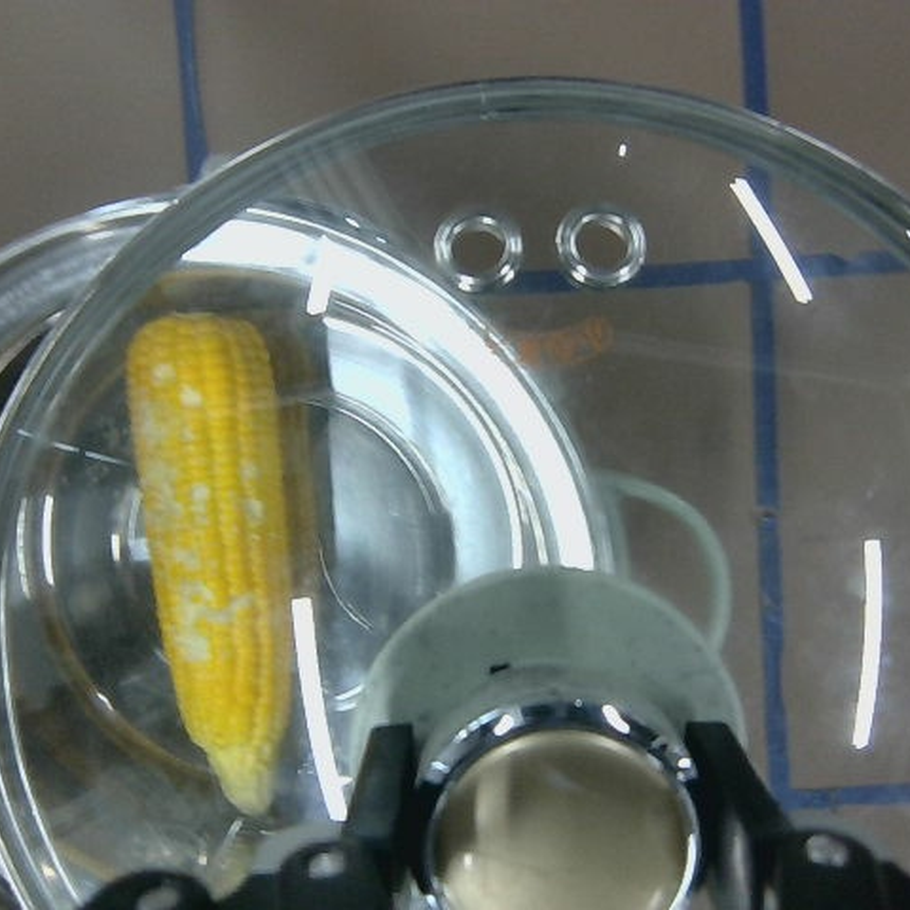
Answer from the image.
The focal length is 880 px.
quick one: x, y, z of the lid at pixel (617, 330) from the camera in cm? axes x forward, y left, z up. (38.2, -5.8, 5.4)
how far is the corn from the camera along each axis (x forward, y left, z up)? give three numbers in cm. (28.4, 9.1, 2.6)
